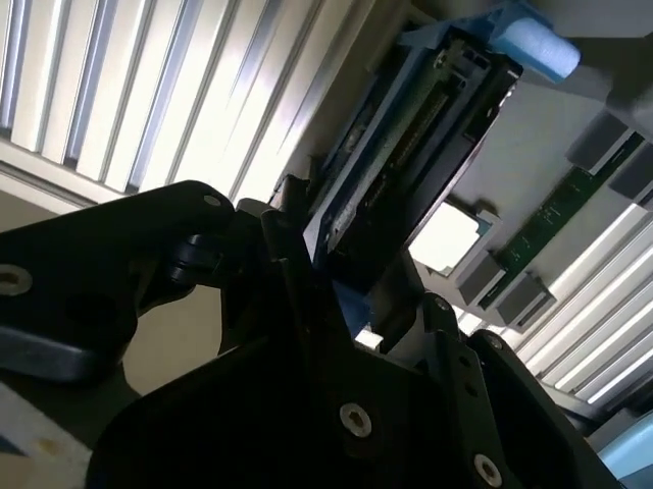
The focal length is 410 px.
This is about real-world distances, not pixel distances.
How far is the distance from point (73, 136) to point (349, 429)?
0.27 meters

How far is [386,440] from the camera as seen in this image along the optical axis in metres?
0.07

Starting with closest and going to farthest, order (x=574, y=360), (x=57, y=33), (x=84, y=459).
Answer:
(x=84, y=459) → (x=57, y=33) → (x=574, y=360)

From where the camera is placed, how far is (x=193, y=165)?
10.38 inches

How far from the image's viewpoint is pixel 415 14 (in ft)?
0.59

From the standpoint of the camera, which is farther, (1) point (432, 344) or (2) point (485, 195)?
(2) point (485, 195)

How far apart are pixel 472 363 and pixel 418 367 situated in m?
0.01

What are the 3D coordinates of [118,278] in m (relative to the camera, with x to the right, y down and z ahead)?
(-0.038, 0.007, 0.074)

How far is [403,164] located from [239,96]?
0.17 meters

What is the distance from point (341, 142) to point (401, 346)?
0.481ft

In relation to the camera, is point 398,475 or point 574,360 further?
point 574,360

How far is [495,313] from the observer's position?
1.003ft

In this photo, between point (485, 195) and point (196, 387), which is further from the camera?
point (485, 195)

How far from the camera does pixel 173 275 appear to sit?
0.326 feet

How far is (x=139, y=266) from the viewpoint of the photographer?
0.277 feet

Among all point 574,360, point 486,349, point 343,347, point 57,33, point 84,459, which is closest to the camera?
point 84,459

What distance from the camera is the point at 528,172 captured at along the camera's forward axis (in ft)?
0.82

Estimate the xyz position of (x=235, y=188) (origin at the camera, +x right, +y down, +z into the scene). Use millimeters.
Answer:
(-60, -36, 271)

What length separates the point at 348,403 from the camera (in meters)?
0.07

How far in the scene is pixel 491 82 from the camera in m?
0.09

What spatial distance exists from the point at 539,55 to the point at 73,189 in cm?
29.3

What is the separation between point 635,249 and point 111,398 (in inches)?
13.13

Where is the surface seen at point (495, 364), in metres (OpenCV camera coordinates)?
(0.045, 0.032, 0.107)
